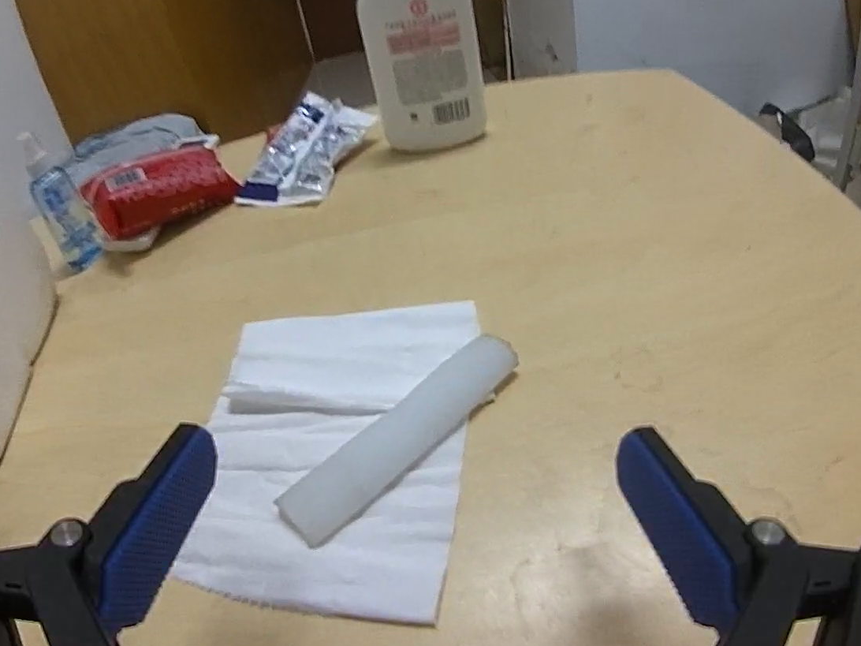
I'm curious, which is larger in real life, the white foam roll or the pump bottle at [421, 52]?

The pump bottle

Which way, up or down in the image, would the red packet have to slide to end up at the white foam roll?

Down

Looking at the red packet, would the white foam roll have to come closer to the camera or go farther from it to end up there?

Farther

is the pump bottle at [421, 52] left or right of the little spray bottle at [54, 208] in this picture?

Right

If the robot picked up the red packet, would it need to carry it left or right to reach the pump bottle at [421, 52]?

Right

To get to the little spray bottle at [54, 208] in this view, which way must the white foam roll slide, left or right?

Left

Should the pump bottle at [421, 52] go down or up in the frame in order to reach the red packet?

Down

